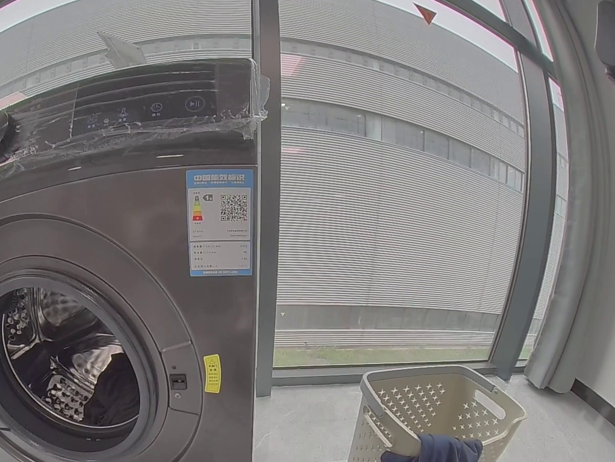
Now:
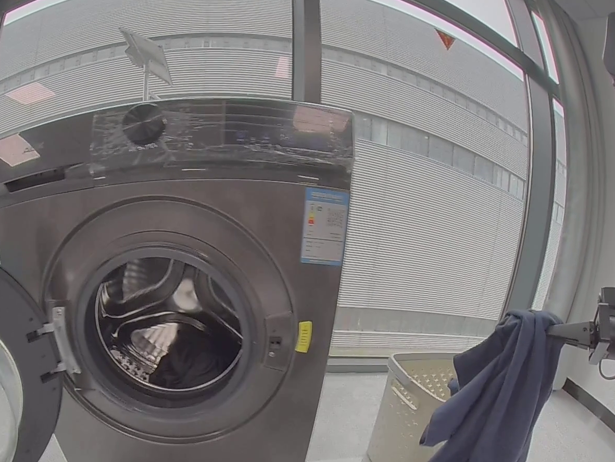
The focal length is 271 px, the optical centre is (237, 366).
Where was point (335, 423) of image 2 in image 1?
[310, 447]
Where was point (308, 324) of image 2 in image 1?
[214, 358]
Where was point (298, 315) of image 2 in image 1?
[199, 347]
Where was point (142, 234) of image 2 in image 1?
[11, 262]
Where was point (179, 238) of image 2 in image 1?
[46, 262]
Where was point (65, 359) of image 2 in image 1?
out of view
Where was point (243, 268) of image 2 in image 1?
[121, 291]
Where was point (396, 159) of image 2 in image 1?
[376, 143]
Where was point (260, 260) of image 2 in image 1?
[138, 279]
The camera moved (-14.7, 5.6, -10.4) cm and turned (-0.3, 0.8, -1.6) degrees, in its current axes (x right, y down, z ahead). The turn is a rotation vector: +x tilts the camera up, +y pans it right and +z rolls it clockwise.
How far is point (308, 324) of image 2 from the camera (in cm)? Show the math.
In image 1: (214, 358)
Lens distortion: small
Without the rotation = (214, 358) rotated by (0.3, -0.8, 1.6) degrees = (210, 356)
Shift in x = 210 - 308 = -98 px
Pixels from centre = 210 - 237 = -27 px
Depth = (focal length * move right - pixels from centre * move ahead) / shift = (271 * (-14.7) - (-27) * (-10.4)) / (-98) = (-3983.7 - 280.8) / (-98) = -4264.5 / (-98) = 43.5 cm
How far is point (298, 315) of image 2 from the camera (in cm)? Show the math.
In image 1: (199, 347)
Lens distortion: small
Without the rotation = (199, 347) rotated by (0.3, -0.8, 1.6) degrees = (196, 344)
Shift in x = 196 - 298 = -102 px
Pixels from centre = 196 - 237 = -41 px
Depth = (focal length * move right - pixels from centre * move ahead) / shift = (271 * (-14.7) - (-41) * (-10.4)) / (-102) = (-3983.7 - 426.4) / (-102) = -4410.1 / (-102) = 43.2 cm
